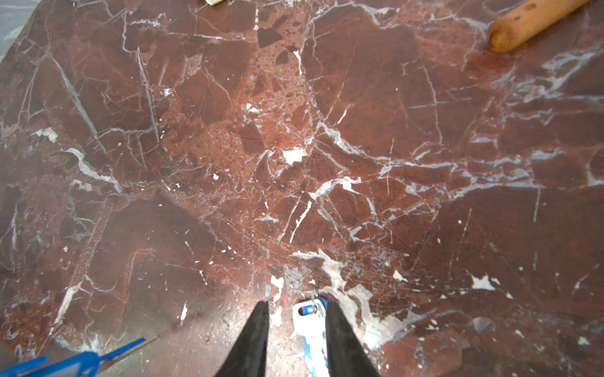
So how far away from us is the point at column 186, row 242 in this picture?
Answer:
19.7cm
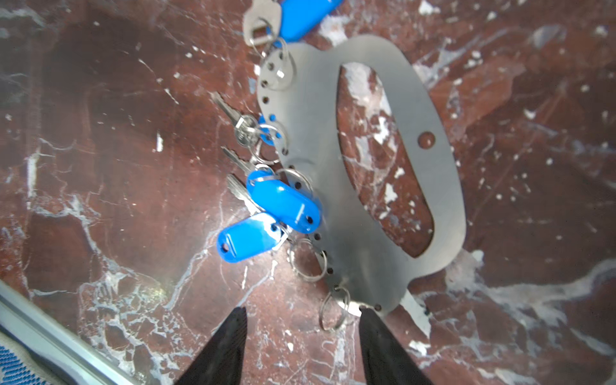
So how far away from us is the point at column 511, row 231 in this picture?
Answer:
10.5cm
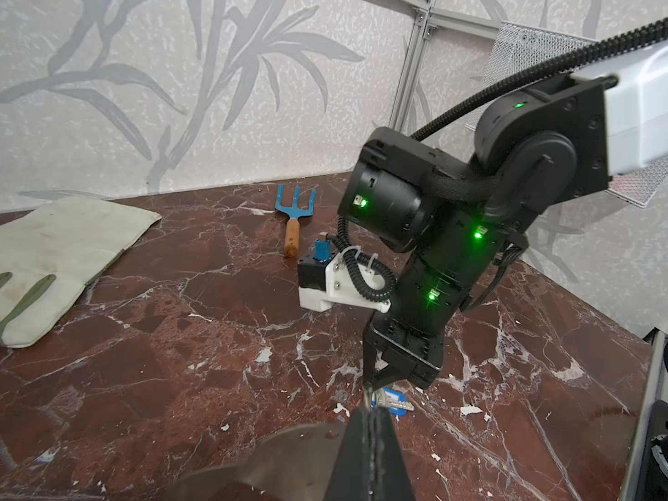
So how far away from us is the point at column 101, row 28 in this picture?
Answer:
46.7cm
